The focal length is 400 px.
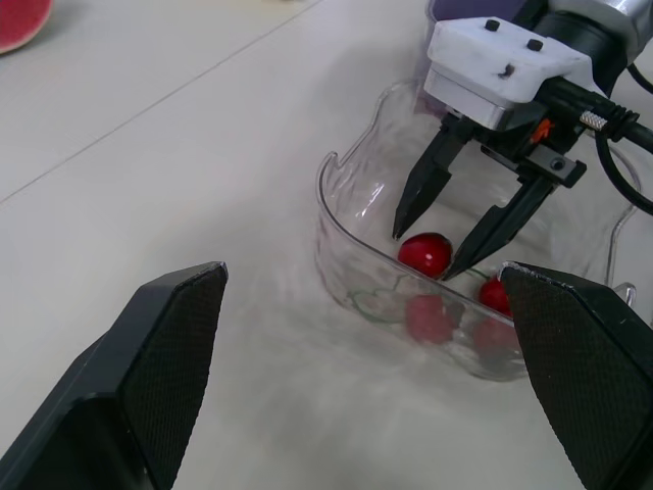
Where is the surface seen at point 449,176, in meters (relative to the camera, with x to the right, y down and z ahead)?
(0.068, -0.038, 0.223)

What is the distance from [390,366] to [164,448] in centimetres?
16.0

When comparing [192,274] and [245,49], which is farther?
[245,49]

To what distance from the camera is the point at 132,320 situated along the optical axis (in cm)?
6.7

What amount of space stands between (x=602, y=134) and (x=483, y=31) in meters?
0.06

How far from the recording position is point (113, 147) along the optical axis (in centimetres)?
28.1

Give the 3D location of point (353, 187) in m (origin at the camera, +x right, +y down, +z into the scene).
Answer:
(0.018, -0.038, 0.269)

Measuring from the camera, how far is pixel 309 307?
0.736 ft

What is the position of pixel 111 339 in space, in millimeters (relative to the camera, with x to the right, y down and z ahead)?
(-34, 15, 62)

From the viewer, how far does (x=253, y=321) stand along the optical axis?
0.22 meters

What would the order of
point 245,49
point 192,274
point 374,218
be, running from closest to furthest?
point 192,274, point 374,218, point 245,49

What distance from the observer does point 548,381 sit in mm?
81

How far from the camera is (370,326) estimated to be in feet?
0.72

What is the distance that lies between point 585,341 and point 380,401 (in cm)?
14.6

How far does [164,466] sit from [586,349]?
74 millimetres

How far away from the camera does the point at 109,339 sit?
0.205 ft

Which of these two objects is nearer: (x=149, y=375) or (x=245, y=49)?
(x=149, y=375)

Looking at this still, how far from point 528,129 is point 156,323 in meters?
0.17

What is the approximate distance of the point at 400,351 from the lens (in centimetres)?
21.5

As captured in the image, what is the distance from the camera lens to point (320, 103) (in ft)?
1.10

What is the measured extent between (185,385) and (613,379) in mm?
72

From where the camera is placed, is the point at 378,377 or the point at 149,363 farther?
the point at 378,377

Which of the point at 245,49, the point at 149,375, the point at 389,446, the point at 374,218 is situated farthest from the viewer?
the point at 245,49
